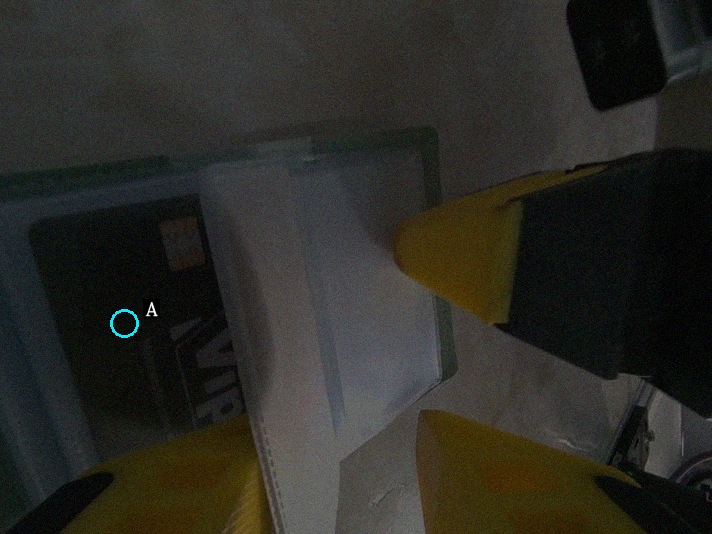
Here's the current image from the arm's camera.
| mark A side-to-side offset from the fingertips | Left 5 centimetres. |
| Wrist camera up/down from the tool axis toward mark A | Up. |
